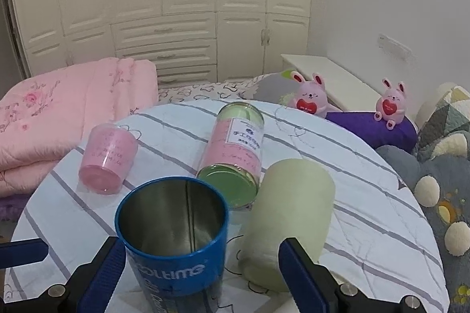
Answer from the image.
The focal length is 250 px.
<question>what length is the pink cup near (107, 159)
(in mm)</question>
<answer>88mm</answer>
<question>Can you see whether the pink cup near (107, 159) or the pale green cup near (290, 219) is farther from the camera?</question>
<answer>the pink cup</answer>
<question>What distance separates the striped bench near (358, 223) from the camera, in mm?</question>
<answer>244mm</answer>
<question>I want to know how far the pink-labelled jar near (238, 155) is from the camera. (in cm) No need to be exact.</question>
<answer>25cm</answer>
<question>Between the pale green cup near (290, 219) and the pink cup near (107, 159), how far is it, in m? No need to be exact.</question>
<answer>0.21m</answer>
